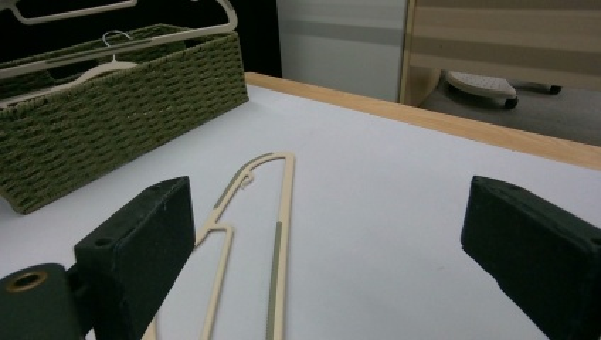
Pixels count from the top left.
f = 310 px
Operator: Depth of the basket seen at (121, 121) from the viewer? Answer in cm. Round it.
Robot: 41
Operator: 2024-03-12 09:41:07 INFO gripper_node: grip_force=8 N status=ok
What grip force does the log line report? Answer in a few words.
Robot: 8 N
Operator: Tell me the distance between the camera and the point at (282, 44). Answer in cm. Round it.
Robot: 176
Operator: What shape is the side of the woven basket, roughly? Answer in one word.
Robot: Rectangular
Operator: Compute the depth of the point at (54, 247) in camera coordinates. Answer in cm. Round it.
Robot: 32
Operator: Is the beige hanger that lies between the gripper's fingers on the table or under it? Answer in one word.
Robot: On
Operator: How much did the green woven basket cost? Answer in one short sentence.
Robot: I can't tell its price from the photo.
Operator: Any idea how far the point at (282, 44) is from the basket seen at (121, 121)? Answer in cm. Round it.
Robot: 150
